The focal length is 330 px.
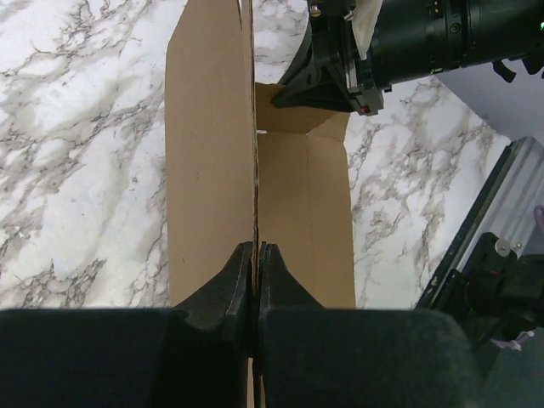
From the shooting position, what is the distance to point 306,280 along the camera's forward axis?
0.414m

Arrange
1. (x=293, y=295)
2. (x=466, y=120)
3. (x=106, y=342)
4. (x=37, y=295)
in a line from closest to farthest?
(x=106, y=342), (x=293, y=295), (x=37, y=295), (x=466, y=120)

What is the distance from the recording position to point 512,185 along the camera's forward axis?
0.574 m

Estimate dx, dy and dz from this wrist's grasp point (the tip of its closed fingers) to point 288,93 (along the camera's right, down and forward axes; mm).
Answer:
(19, -120, 146)

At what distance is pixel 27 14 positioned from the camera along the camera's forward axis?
1.387 ft

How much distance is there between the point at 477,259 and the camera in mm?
525

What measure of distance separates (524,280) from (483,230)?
0.153 metres

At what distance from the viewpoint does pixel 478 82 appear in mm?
559

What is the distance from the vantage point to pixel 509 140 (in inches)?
23.43

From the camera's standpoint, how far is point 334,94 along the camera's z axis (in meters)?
0.283

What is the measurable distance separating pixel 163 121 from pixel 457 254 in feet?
1.585

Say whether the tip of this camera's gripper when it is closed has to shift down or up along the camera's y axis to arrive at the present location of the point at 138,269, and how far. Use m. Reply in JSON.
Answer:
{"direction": "down", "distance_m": 0.057}

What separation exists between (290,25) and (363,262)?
1.242ft

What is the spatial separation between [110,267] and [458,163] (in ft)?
1.799

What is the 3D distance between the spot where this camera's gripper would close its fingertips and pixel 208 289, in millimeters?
60

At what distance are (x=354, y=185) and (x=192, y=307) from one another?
0.447 m

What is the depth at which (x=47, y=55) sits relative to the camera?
0.420 meters

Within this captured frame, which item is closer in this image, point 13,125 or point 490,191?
point 13,125

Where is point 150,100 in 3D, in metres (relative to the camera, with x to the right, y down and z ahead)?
(-0.166, -0.144, 0.444)

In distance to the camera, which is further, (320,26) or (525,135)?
(525,135)

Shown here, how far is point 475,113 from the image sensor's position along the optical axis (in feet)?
1.926

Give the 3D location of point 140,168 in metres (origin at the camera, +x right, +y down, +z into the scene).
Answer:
(-0.172, -0.051, 0.426)

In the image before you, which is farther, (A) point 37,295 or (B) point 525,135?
(B) point 525,135

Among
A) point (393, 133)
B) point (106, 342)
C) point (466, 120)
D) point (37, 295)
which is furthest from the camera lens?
point (466, 120)

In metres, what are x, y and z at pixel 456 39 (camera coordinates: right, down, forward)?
(0.116, -0.107, 0.209)

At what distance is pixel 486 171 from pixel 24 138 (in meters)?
0.688

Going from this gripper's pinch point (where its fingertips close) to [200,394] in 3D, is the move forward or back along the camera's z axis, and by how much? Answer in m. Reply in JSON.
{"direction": "back", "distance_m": 0.099}
